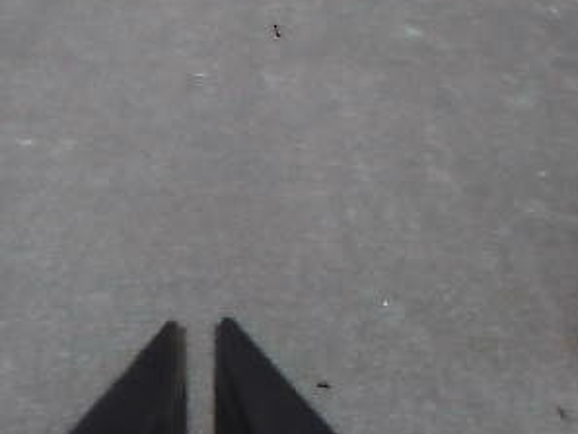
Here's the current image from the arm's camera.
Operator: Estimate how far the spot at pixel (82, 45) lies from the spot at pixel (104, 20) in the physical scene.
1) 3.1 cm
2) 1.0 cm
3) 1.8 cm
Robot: 1) 3.1 cm
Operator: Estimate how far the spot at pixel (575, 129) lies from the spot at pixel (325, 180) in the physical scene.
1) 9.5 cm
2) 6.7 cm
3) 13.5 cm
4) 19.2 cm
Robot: 3) 13.5 cm
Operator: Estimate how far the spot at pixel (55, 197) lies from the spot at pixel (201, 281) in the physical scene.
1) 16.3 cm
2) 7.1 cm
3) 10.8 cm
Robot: 2) 7.1 cm
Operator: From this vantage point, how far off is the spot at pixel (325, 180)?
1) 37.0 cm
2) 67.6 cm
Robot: 1) 37.0 cm
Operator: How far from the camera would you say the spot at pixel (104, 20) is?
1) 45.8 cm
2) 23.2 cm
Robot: 1) 45.8 cm
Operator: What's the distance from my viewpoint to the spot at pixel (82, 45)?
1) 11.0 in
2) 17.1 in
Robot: 2) 17.1 in
